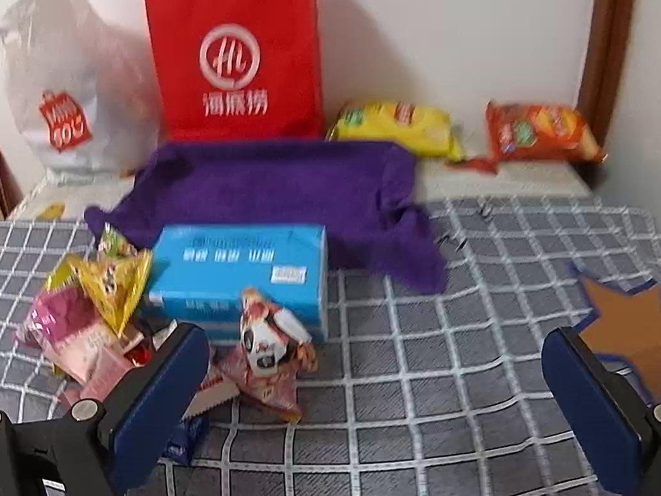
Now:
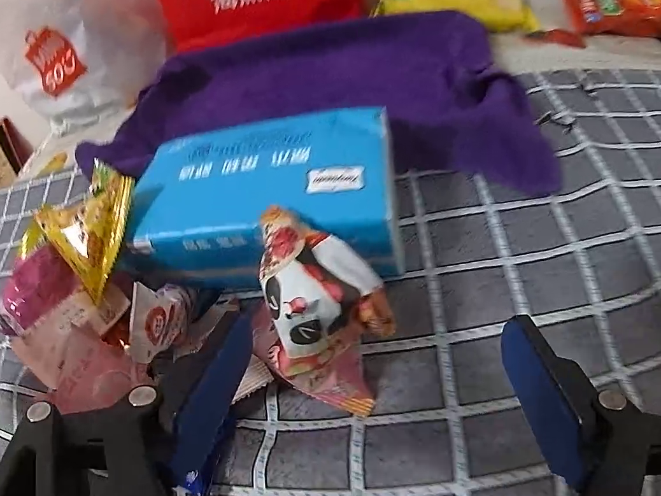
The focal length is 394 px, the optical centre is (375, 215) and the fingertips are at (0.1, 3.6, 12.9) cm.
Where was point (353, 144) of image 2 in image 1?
[301, 253]
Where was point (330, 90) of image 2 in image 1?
[288, 200]
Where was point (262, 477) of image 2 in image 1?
[228, 454]
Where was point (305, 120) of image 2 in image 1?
[271, 230]
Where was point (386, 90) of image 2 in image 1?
[329, 205]
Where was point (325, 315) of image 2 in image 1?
[277, 353]
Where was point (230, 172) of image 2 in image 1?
[220, 260]
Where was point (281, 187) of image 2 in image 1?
[254, 275]
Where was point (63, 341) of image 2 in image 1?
[93, 355]
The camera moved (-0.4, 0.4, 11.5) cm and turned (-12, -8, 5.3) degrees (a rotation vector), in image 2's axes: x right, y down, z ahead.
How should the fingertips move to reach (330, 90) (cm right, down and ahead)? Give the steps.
Same point in image 1: (288, 200)
Lens distortion: too large to triangulate
Depth ≈ 34.2 cm
Right of the camera ≈ -4.1 cm
Down from the camera ≈ -11.3 cm
From the fingertips = (right, down, depth) - fingertips = (-4.1, -11.3, 34.2) - (0.1, 3.6, 12.9) = (-4.2, -14.9, 21.3) cm
Is that point where the fingertips would close? no
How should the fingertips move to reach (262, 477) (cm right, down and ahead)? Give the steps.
Same point in image 1: (228, 454)
Lens distortion: too large to triangulate
Depth ≈ 14.0 cm
Right of the camera ≈ -5.0 cm
Down from the camera ≈ 11.5 cm
From the fingertips = (right, down, depth) - fingertips = (-5.0, 11.5, 14.0) - (0.1, 3.6, 12.9) = (-5.1, 7.9, 1.1) cm
Is that point where the fingertips would close? no
